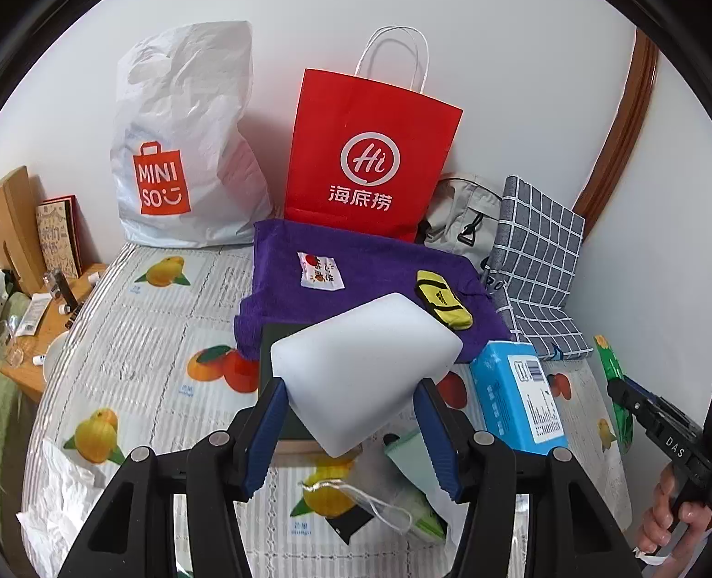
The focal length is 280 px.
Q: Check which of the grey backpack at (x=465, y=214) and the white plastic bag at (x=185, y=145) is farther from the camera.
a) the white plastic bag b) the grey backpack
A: b
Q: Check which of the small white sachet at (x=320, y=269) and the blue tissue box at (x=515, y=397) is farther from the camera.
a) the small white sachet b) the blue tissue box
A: a
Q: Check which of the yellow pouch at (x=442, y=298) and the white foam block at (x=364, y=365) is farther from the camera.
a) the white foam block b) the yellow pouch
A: b
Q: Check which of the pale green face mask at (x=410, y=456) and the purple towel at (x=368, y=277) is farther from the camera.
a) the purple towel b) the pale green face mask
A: a
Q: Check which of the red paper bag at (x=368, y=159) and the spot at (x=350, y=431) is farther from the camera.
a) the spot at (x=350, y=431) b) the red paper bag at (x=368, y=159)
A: b
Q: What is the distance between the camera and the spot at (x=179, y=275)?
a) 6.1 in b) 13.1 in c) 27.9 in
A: b
